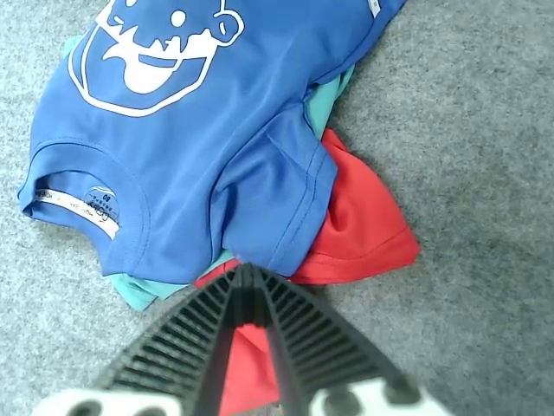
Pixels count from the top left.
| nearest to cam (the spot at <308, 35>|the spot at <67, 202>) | The spot at <308, 35> |
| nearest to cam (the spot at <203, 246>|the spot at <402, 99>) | The spot at <203, 246> |
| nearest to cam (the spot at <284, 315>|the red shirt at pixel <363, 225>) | The spot at <284, 315> |
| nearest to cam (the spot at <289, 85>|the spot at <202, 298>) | The spot at <202, 298> |
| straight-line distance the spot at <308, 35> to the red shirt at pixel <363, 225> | 13 cm |
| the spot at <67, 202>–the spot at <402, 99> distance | 26 cm |
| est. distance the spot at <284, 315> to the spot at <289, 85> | 17 cm |
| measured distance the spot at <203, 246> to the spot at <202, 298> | 13 cm |
